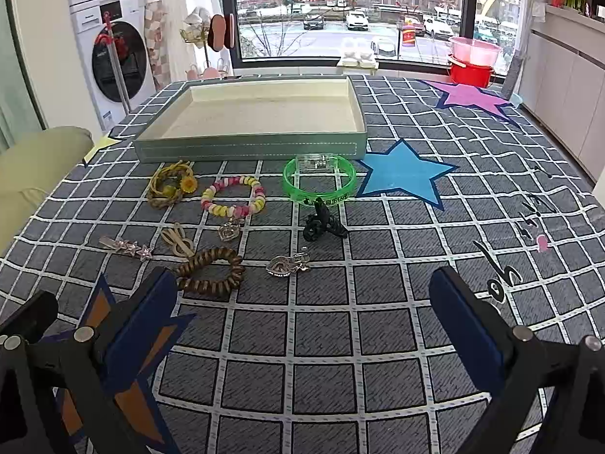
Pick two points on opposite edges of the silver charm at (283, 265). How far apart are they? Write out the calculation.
Actual span ≈ 3.3 cm
Edges: (267, 271), (308, 258)
Span in pixels = sqrt((308 - 267)^2 + (271 - 258)^2) = 43 px
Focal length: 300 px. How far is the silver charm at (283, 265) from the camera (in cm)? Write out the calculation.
Distance = focal length * actual span / span in pixels = 300 * 3.3 / 43 = 23.0 cm
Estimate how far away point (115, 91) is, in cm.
140.8
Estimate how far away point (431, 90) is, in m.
0.521
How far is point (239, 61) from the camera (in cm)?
212.3
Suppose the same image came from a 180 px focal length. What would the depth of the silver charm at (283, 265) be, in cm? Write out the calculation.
Distance = focal length * actual span / span in pixels = 180 * 3.3 / 43 = 13.8 cm
